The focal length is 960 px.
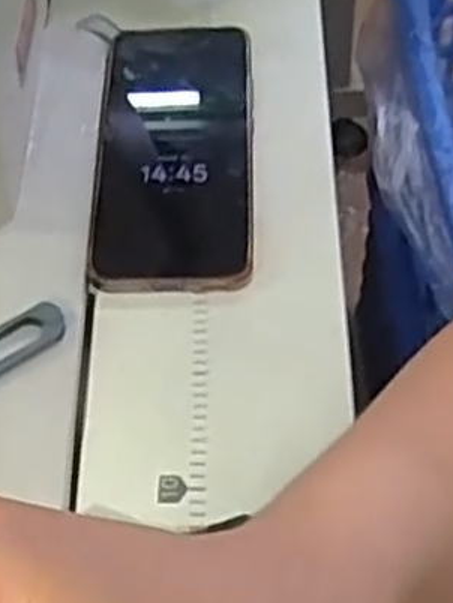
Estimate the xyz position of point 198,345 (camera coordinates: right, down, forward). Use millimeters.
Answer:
(-13, 19, 432)

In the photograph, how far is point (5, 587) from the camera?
0.194 m

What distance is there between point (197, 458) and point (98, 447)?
0.135 feet

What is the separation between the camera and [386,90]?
0.737 metres

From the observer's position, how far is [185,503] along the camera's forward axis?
39.9cm

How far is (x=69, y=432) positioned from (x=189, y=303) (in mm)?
79

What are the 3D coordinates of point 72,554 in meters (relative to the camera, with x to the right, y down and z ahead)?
(-0.031, 0.050, 0.200)

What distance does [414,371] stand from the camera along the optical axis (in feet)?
1.053

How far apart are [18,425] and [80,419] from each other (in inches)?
1.02

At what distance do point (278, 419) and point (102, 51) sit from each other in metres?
0.232

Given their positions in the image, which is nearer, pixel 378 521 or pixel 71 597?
pixel 71 597

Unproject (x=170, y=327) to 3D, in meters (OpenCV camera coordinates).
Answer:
(-0.026, 0.011, 0.438)

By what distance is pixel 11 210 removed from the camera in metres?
0.454

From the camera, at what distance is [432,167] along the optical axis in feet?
2.274

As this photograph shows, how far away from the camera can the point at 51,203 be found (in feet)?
1.524

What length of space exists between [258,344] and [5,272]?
0.401 feet

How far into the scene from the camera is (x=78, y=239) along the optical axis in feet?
1.482

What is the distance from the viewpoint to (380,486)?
25.3 centimetres
